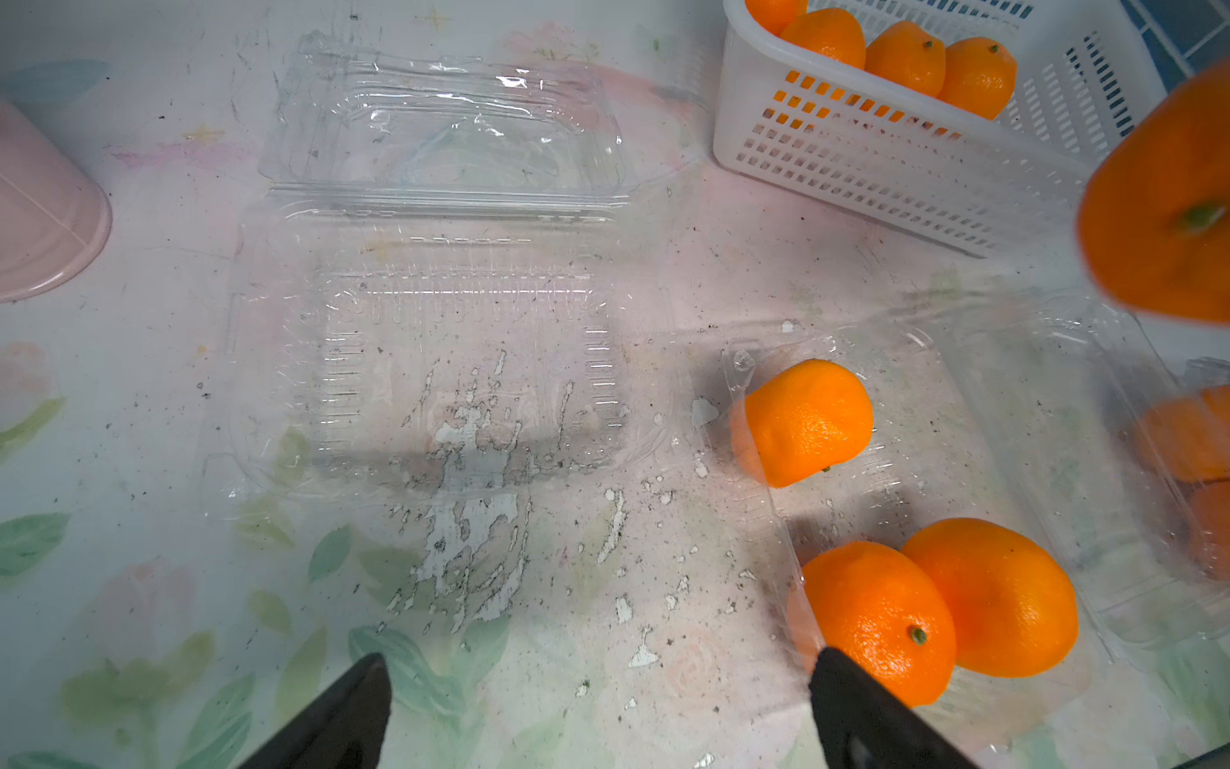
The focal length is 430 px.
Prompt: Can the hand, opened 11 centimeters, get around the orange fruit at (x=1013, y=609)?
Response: Yes.

